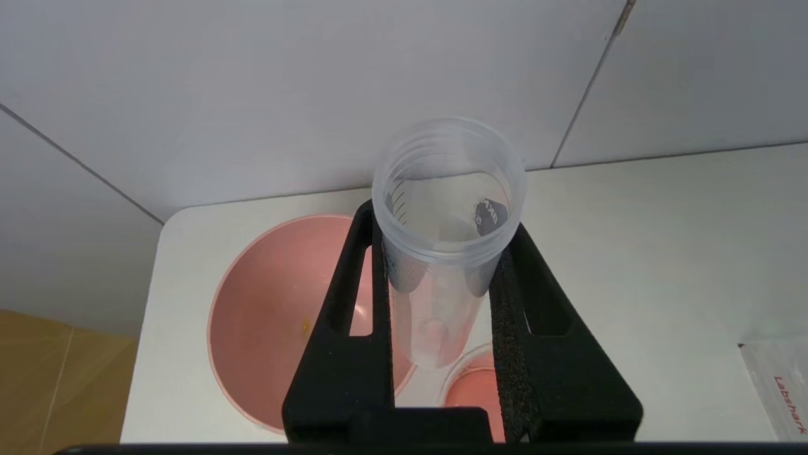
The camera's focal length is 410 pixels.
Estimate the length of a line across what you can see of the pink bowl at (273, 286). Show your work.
True size ≈ 13.2 cm
Edges: (234, 405), (296, 219)
Apparent size = √((296 − 234)² + (405 − 219)²) = 196 px
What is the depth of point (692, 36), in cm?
26.7
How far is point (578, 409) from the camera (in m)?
0.064
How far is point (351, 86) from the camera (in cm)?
27.9
